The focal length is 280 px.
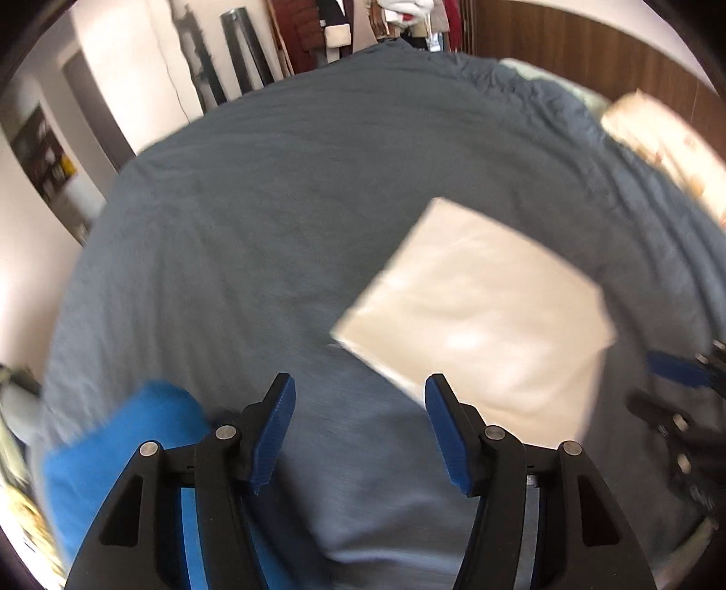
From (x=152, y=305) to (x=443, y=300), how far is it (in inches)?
14.85

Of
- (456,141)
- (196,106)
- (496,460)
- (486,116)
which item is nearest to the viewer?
(496,460)

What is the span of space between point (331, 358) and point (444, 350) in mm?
98

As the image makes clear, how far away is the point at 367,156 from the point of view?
41.0cm

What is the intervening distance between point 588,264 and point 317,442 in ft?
1.158

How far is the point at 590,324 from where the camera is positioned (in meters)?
0.203

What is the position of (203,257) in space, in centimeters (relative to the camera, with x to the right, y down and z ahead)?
(-21.9, -7.1, 34.6)

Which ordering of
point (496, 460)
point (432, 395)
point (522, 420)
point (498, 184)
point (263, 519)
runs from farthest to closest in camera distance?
point (498, 184) > point (522, 420) > point (263, 519) > point (432, 395) > point (496, 460)

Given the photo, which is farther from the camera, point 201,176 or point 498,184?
point 201,176

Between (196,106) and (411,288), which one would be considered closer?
(411,288)

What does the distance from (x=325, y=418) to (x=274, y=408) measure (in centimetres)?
14.1

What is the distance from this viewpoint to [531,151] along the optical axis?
1.282ft

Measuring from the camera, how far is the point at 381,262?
0.948ft

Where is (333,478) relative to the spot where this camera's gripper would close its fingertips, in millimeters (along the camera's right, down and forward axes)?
(-20, 99, 60)

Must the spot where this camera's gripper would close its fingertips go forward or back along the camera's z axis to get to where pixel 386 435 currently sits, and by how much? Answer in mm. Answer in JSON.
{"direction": "forward", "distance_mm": 73}

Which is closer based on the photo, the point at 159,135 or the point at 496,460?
the point at 496,460

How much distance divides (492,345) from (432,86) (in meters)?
0.795

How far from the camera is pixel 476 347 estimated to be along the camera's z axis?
21.8cm

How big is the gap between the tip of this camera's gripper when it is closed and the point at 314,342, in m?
0.129

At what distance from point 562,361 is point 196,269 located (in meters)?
0.436

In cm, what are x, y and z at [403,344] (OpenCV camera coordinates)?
(3.6, 3.0, 22.7)

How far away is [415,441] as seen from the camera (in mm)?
197

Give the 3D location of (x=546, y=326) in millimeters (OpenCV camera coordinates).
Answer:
(167, 17, 210)

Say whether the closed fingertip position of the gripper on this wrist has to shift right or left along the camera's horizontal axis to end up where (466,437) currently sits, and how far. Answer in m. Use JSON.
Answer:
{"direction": "right", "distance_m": 0.032}

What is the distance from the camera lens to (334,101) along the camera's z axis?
0.607m

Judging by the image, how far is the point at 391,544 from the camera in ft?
0.500

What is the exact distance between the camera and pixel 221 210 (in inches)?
15.64
